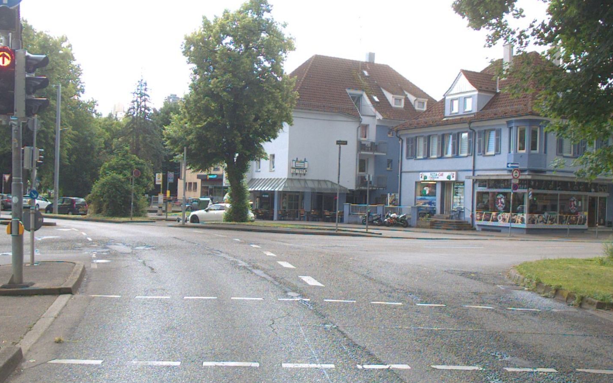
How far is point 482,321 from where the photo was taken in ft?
29.7

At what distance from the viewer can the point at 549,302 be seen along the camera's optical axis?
1139 cm

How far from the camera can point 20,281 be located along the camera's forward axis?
10160 mm

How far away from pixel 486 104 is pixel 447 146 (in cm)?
417

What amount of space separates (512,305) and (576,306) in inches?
44.0

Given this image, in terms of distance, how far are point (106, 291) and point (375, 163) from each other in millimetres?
51243

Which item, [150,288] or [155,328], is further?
[150,288]

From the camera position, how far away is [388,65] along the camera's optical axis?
222 ft

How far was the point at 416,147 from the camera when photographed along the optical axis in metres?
53.9

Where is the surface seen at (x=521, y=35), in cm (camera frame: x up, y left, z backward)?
(353, -509, -1650)

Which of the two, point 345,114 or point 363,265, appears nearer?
point 363,265

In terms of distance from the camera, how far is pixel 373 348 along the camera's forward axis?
7.11 metres

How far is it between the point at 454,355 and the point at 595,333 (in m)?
2.56

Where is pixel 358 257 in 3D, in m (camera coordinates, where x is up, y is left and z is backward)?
(-1.72, -1.43, -18.92)

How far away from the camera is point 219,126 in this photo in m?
38.9

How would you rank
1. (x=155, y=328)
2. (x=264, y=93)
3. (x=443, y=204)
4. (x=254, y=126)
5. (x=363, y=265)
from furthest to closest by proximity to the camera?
(x=443, y=204) → (x=254, y=126) → (x=264, y=93) → (x=363, y=265) → (x=155, y=328)

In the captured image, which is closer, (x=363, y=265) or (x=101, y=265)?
(x=101, y=265)

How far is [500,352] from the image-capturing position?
7.24m

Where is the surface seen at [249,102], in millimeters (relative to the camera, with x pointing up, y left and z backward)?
(4618, 3076, -37514)

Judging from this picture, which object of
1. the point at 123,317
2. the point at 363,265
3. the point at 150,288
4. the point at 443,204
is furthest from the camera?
the point at 443,204

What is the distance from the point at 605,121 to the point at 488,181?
30.2 meters

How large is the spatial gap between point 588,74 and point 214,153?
26.1m

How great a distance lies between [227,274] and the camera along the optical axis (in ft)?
43.7
